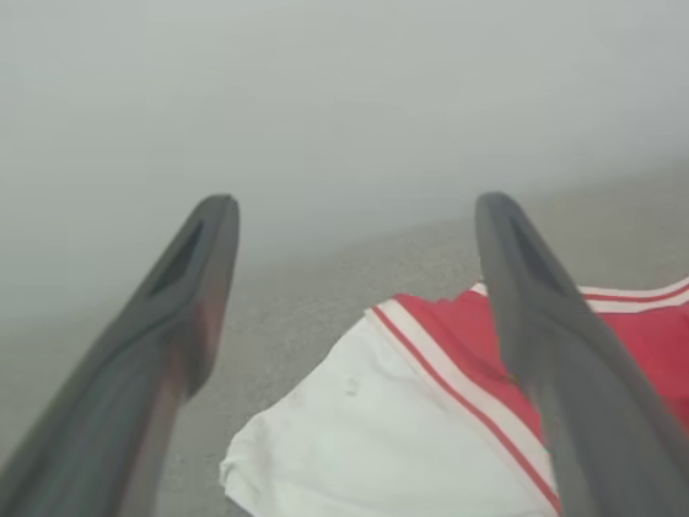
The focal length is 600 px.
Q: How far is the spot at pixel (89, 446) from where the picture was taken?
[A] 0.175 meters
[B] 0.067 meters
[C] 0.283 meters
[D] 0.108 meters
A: B
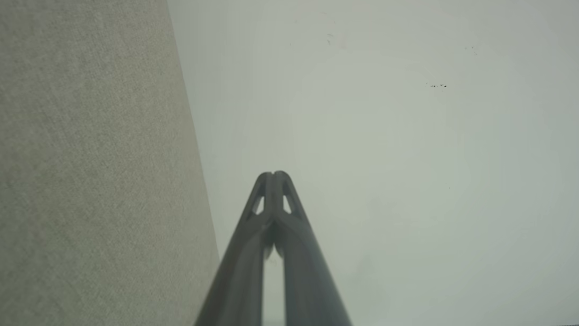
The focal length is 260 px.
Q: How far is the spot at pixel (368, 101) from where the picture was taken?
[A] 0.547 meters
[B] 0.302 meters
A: A
